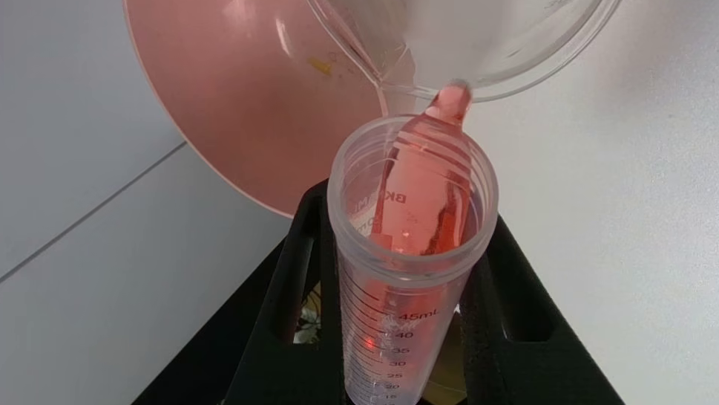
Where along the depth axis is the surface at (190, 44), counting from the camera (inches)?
About 10.2 inches.

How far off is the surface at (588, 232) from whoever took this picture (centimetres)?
About 26.1 centimetres.

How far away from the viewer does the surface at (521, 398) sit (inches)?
About 2.7 inches.

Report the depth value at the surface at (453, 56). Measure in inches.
About 9.5 inches.

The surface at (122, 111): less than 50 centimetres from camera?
Yes.

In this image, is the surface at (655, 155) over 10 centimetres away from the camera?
Yes.

